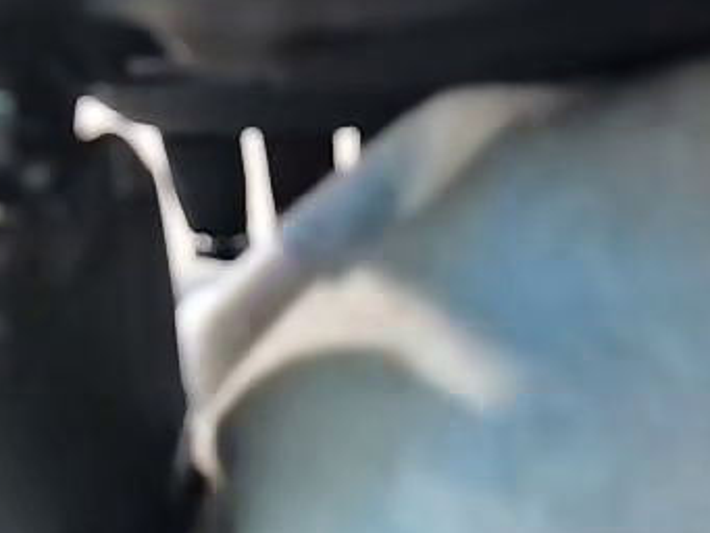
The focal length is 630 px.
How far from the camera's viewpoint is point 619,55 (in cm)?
6.0

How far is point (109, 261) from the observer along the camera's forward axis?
0.059 m

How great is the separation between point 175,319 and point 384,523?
3.0 centimetres

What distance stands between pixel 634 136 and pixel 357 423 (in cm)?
4.0

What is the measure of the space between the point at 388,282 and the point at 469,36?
2.8 centimetres

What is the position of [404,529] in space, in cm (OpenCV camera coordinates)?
(0.5, 2.6, 6.3)

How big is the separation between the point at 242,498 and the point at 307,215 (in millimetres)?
33

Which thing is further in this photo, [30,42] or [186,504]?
[186,504]

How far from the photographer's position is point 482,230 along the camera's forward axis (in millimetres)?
68

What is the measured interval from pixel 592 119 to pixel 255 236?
0.229 ft

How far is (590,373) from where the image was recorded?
5.9 cm

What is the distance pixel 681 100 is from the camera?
61mm

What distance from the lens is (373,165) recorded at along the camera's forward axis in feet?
0.237

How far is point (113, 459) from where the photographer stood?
6.4cm

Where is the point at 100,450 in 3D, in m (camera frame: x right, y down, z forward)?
(-0.024, 0.018, 0.062)

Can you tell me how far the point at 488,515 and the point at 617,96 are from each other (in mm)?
47

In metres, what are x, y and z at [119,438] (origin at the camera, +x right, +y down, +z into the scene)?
(-0.023, 0.017, 0.064)

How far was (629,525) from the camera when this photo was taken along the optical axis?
7.8 cm

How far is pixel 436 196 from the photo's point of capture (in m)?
0.073
